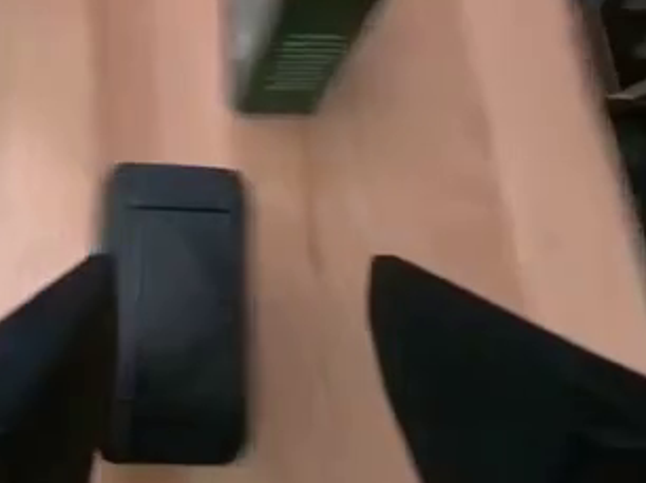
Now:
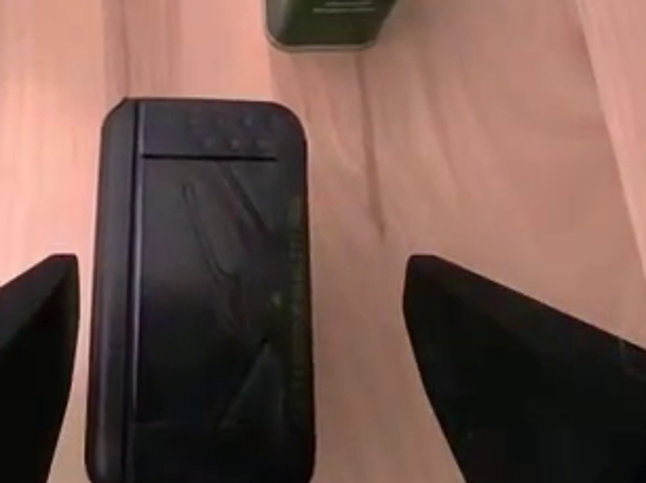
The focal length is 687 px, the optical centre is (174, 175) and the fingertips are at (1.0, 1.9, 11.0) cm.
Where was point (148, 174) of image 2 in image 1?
[134, 220]
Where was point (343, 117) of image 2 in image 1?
[287, 173]
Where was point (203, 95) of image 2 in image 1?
[176, 160]
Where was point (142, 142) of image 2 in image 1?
[131, 196]
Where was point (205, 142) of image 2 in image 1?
[178, 197]
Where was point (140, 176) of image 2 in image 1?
[128, 222]
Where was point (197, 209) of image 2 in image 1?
[170, 249]
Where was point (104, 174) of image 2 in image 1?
[99, 218]
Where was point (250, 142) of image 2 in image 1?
[211, 198]
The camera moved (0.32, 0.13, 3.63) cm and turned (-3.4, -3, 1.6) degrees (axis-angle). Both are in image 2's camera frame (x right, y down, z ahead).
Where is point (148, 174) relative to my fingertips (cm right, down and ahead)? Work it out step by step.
Same point in image 1: (134, 220)
Lens distortion: small
Without the rotation = (134, 220) rotated by (3.4, 3, -1.6) degrees = (171, 180)
Parallax in x = 171 − 148 = 23 px
Pixels from centre = 171 − 174 = -3 px
Depth = (focal length × move right − pixels from centre × move ahead) / parallax = (687 × 0.32 − (-3) × 3.63) / 23 = (219.84 − (-10.89)) / 23 = 230.73 / 23 = 10.0 cm
Right of the camera = (x − centre x) × depth / focal length = (148 − 174) × 10.0 / 687 = -0.4 cm
Down from the camera = (y − centre y) × depth / focal length = (174 − 175) × 10.0 / 687 = 0.0 cm
From the fingertips = (right, down, depth) − fingertips = (-0.4, 0.0, 10.0) − (1.0, 1.9, 11.0) = (-1.4, -1.9, -1.0) cm
Between the fingers? no
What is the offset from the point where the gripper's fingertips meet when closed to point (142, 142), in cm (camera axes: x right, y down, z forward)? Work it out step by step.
Same point in image 1: (131, 196)
Lens distortion: small
Without the rotation = (131, 196) rotated by (3.4, 3, -1.6) degrees = (167, 156)
Parallax in x = 167 − 142 = 25 px
Pixels from centre = 167 − 174 = -7 px
Depth = (focal length × move right − pixels from centre × move ahead) / parallax = (687 × 0.32 − (-7) × 3.63) / 25 = (219.84 − (-25.41)) / 25 = 245.25 / 25 = 9.8 cm
Right of the camera = (x − centre x) × depth / focal length = (142 − 174) × 9.8 / 687 = -0.5 cm
Down from the camera = (y − centre y) × depth / focal length = (142 − 175) × 9.8 / 687 = -0.5 cm
From the fingertips = (right, down, depth) − fingertips = (-0.5, -0.5, 9.8) − (1.0, 1.9, 11.0) = (-1.5, -2.4, -1.2) cm
Between the fingers? no
